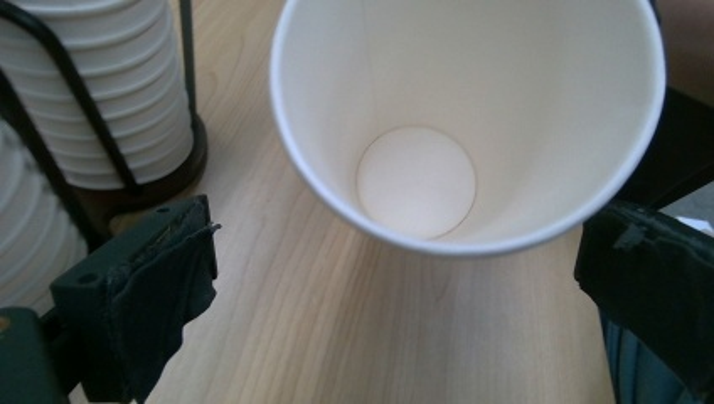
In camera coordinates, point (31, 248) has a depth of 15 centimeters.
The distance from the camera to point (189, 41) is 21 centimeters.
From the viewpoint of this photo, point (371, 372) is 21 centimeters away.
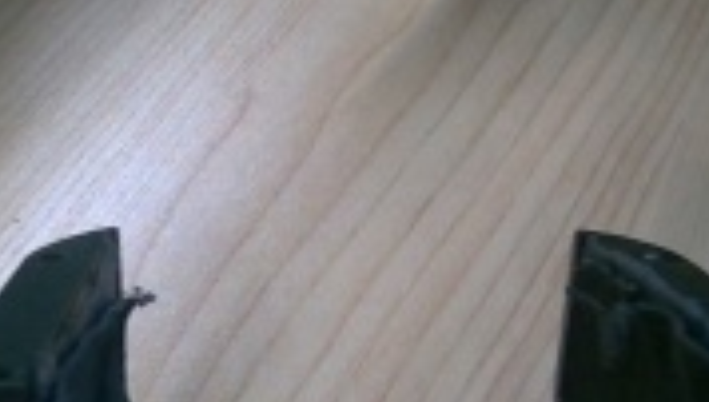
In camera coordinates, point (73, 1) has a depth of 18 centimeters.
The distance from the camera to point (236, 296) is 16 centimeters.
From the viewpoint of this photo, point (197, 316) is 15 centimeters away.
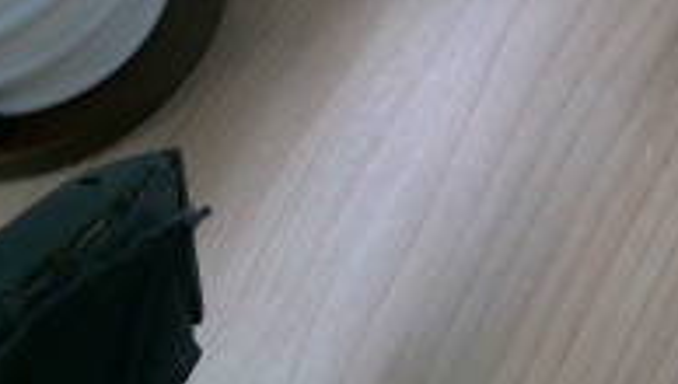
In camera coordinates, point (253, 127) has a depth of 20 centimeters.
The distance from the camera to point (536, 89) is 19 centimeters.
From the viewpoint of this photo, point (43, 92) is 18 centimeters away.
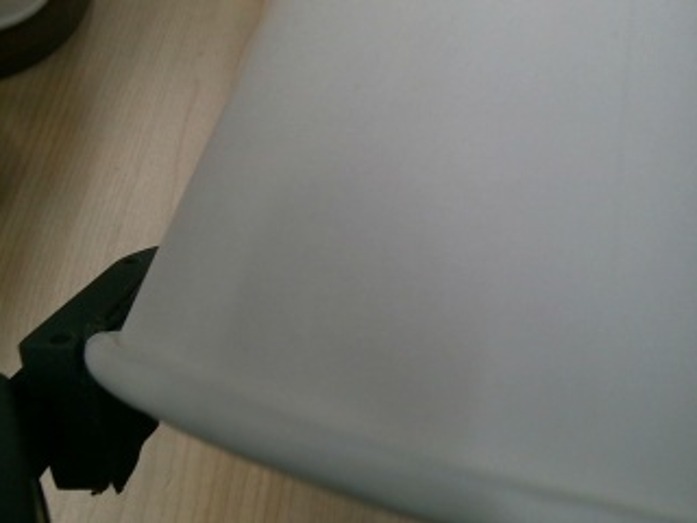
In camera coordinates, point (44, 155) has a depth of 19 centimeters.
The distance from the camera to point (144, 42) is 21 centimeters.
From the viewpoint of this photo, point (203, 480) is 17 centimeters away.
